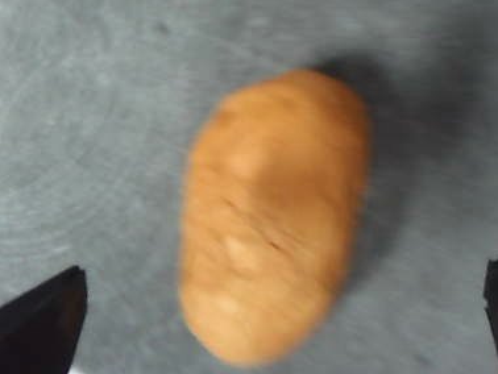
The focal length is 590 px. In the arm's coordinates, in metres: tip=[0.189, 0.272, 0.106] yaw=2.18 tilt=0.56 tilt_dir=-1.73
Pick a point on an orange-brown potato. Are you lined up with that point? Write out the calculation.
Orange-brown potato: pixel (270, 212)
Spot straight below the gripper: (354, 249)
Gap right in the image ≈ -0.020 m
Gap up in the image ≈ 0.009 m
Image right, in the arm's axes = (cos(yaw), sin(yaw)) = (cos(2.18), sin(2.18)) = (-0.572, 0.820)
Image up, in the arm's axes = (-sin(yaw), cos(yaw)) = (-0.820, -0.572)
Move = gap right × image right + gap up × image up = -0.020 × (-0.572, 0.820) + 0.009 × (-0.820, -0.572) = (0.004, -0.022) m
New position = tip + move = (0.189, 0.272) + (0.004, -0.022) = (0.193, 0.250) m
Length of the move = √(0.004² + (-0.022)²) = 0.022 m
Lined up (within 0.02 m)? 0.022 ≥ 0.02, so no
